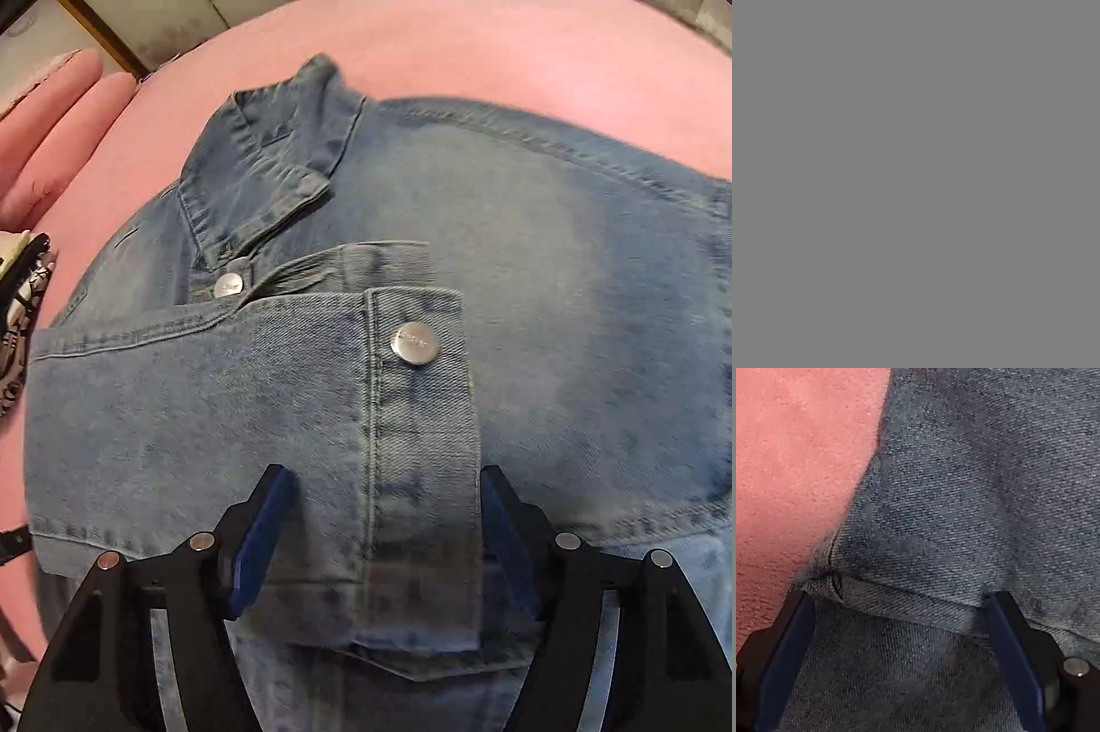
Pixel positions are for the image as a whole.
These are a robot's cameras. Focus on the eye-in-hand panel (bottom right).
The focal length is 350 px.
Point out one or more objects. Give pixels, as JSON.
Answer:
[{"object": "light blue denim jacket", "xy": [1084, 434]}]

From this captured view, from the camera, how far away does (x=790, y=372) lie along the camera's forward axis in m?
0.15

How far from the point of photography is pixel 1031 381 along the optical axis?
0.15 meters

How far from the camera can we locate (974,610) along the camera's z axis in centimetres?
15.4

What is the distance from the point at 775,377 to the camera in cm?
15.4

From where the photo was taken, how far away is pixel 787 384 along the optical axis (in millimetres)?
155
